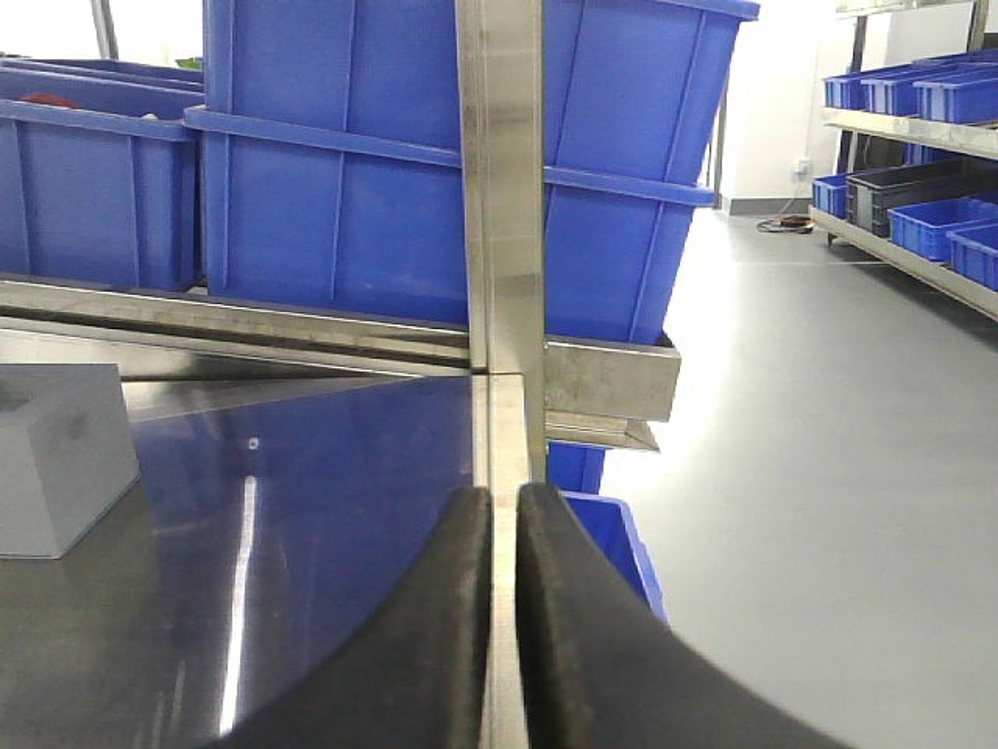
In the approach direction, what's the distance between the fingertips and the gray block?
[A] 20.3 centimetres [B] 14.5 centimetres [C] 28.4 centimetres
C
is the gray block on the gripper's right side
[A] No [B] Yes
A
